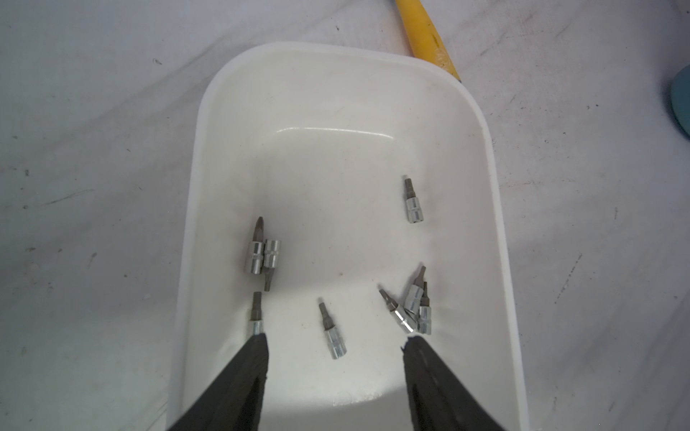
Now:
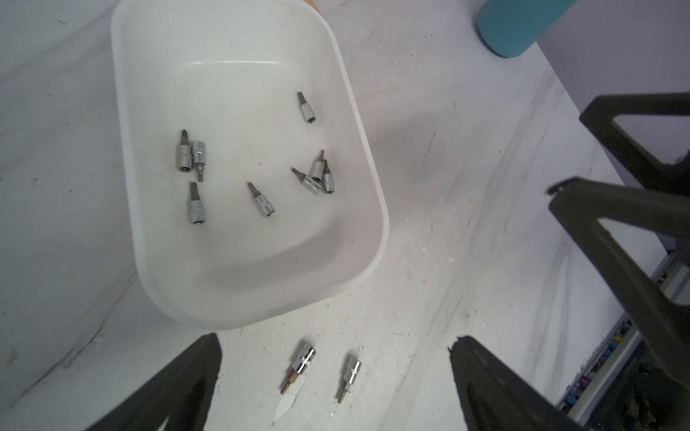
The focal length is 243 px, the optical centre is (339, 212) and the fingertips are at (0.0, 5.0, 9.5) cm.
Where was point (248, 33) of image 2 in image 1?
[362, 102]
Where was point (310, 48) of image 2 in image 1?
[441, 132]
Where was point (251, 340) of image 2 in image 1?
out of view
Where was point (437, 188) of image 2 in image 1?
[572, 343]
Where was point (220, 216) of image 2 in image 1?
[281, 339]
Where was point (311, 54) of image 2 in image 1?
[439, 138]
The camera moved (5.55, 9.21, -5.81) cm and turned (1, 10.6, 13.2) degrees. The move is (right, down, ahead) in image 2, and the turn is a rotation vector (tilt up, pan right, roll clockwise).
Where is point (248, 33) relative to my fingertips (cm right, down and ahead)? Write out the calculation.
In image 1: (362, 102)
Lens distortion: small, but non-square pixels can throw off triangulation
Estimated depth ≈ 23.3 cm
Right of the camera ≈ -8.7 cm
Down from the camera ≈ -16.1 cm
Offset = (right, down, depth) - fingertips = (-8.7, -16.1, 23.3) - (0.0, 5.0, 9.5) = (-8.7, -21.1, 13.8) cm
Between the fingers? no
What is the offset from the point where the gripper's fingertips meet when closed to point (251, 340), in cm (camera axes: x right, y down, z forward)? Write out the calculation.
In image 1: out of view, so can't triangulate
Estimated depth ≈ 20.0 cm
Right of the camera ≈ -7.3 cm
Down from the camera ≈ 9.9 cm
Offset = (right, down, depth) - fingertips = (-7.3, 9.9, 20.0) - (0.0, 5.0, 9.5) = (-7.3, 4.9, 10.5) cm
Between the fingers? no
